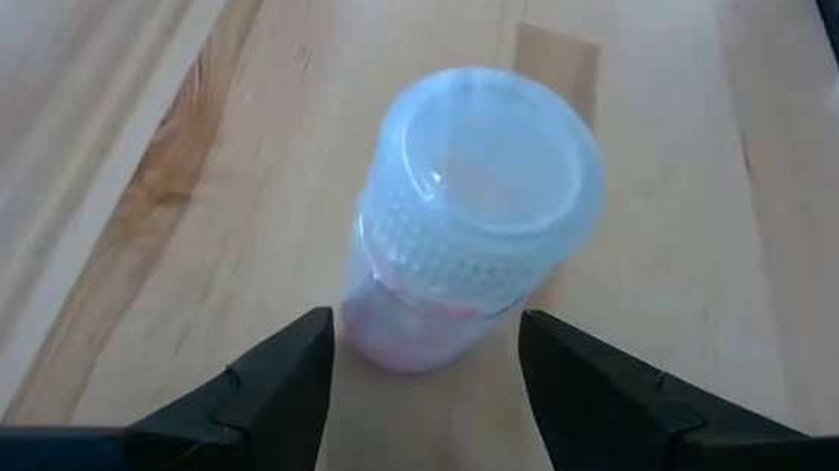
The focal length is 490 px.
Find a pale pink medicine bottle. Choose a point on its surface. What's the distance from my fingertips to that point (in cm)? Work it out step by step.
Where the fingertips would meet: pixel (436, 334), depth: about 11.0 cm
Pale pink medicine bottle: pixel (471, 212), depth: about 6.3 cm
Forward = object depth - fingertip depth = 6.3 - 11.0 = -4.7 cm
Right of the fingertips: about 0.0 cm
Down from the fingertips: about -2.4 cm
Distance = sqrt(forward^2 + right^2 + down^2) = sqrt((-4.7)^2 + 0.0^2 + (-2.4)^2) = 5.3 cm
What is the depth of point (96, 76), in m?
0.137
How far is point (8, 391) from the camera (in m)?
0.100
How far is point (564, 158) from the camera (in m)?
0.065
